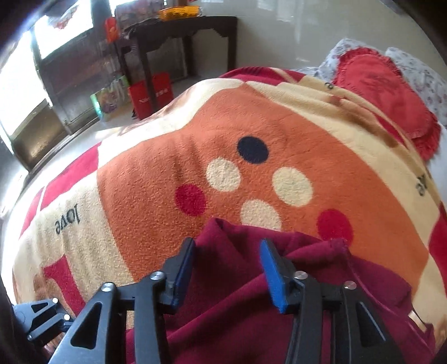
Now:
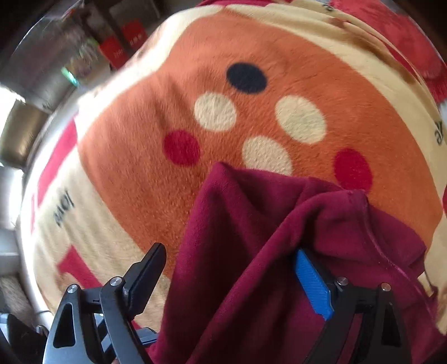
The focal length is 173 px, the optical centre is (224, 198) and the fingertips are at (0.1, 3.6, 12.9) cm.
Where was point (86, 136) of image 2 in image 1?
[107, 167]
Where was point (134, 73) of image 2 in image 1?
[160, 126]
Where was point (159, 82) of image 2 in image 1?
[181, 140]
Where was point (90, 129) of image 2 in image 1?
[112, 162]
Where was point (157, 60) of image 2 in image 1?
[183, 120]
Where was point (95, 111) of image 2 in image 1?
[120, 150]
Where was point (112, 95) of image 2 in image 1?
[138, 139]
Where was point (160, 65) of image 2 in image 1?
[184, 125]
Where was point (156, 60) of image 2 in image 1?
[181, 120]
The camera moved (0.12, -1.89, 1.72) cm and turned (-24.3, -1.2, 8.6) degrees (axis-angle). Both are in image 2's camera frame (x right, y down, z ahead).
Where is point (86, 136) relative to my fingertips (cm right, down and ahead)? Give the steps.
Same point in image 1: (107, 167)
Lens distortion: too large to triangulate
Depth by eye ≈ 14.1 cm
Right of the camera ≈ -15.9 cm
Down from the camera ≈ -7.0 cm
From the fingertips = (right, down, depth) - fingertips = (-15.9, -7.0, 14.1) - (0.1, 3.6, 12.9) = (-16.0, -10.6, 1.2) cm
Between the fingers? no
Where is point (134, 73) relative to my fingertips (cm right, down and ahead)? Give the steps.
Same point in image 1: (160, 126)
Lens distortion: too large to triangulate
Depth by eye ≈ 16.1 cm
Right of the camera ≈ -12.0 cm
Down from the camera ≈ -16.5 cm
From the fingertips = (right, down, depth) - fingertips = (-12.0, -16.5, 16.1) - (0.1, 3.6, 12.9) = (-12.1, -20.1, 3.2) cm
Between the fingers? no
